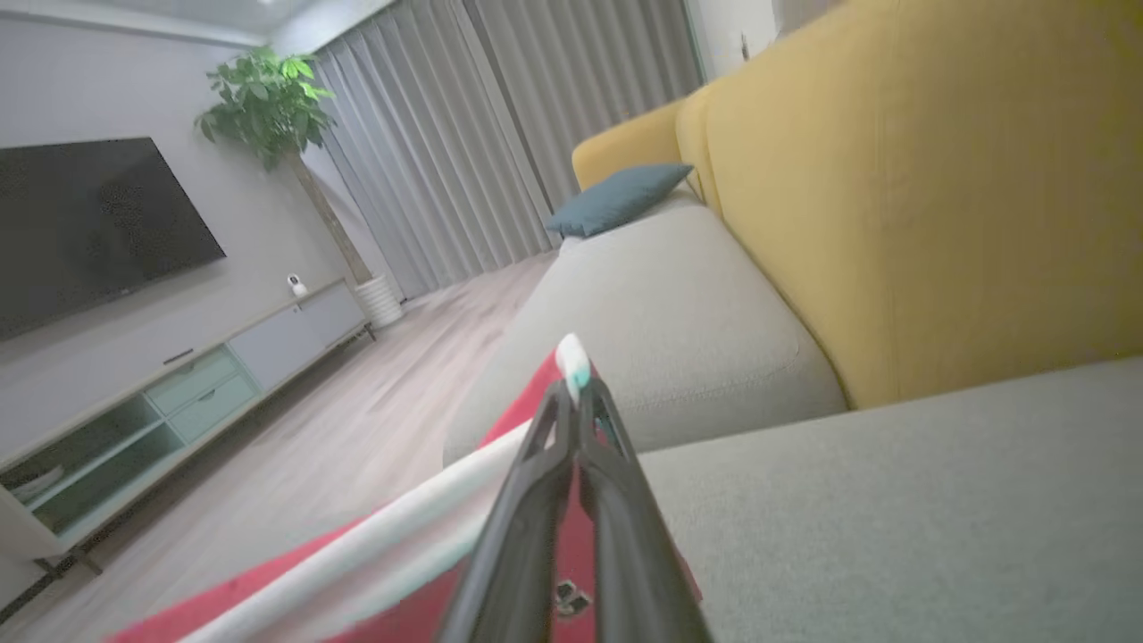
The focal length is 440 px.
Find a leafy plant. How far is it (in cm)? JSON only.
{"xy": [267, 106], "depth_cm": 277.2}
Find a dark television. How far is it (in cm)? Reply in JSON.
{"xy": [90, 223], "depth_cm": 194.4}
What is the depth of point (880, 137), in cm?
35.6
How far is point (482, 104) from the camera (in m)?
3.361
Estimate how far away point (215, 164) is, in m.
2.700
